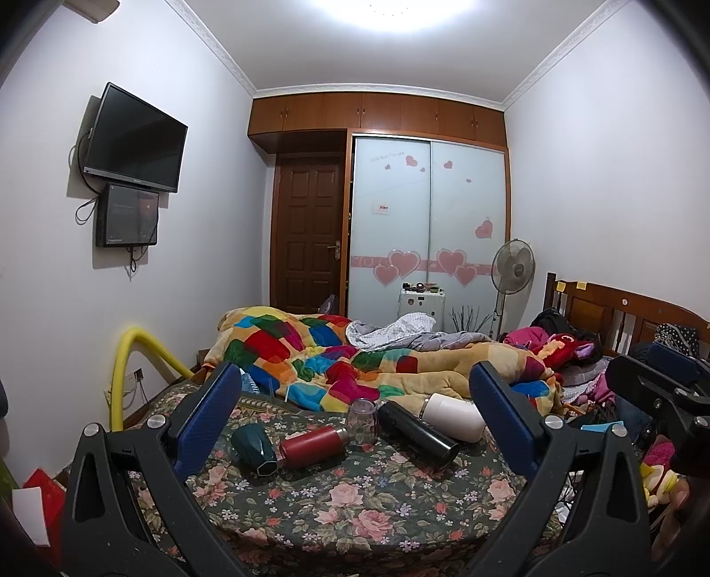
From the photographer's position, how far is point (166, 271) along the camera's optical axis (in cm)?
136.9

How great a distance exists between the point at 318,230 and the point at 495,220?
184.2 cm

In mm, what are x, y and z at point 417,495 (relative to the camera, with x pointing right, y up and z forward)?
(102, -349, 346)

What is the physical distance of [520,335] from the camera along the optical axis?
1405 millimetres

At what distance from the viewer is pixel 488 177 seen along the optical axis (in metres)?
2.210

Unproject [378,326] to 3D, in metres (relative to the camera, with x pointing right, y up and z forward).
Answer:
(0.202, -0.359, 2.448)

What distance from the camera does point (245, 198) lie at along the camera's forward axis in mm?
2447

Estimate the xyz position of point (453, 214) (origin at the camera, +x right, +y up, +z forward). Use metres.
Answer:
(0.878, 0.642, 2.286)

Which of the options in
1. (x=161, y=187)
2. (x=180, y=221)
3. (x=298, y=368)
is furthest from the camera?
(x=180, y=221)

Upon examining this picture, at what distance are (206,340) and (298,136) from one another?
2.065 m

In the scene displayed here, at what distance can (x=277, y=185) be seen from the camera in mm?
2924

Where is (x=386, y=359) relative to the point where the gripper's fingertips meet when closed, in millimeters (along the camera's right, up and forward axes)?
(119, -248, 893)

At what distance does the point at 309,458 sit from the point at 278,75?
9.004ft

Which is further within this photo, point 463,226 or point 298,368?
point 463,226

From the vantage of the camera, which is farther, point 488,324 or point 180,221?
point 488,324

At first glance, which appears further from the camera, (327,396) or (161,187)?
(161,187)

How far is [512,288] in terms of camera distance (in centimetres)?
182.7

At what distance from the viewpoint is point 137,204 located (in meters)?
0.979

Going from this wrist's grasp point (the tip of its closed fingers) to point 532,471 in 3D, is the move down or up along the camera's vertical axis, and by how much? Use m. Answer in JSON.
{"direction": "down", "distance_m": 0.018}

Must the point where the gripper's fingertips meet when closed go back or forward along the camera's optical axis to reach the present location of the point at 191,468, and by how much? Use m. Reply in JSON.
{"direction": "back", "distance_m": 0.070}

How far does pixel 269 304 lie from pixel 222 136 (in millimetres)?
1950

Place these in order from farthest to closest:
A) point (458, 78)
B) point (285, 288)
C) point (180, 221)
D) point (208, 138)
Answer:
point (285, 288)
point (458, 78)
point (208, 138)
point (180, 221)

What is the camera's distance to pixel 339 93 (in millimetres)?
2147

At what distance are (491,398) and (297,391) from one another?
2.621ft

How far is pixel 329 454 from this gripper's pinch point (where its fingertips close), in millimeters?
402

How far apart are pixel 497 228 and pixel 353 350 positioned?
194.3 centimetres

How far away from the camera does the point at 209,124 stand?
1.570 m
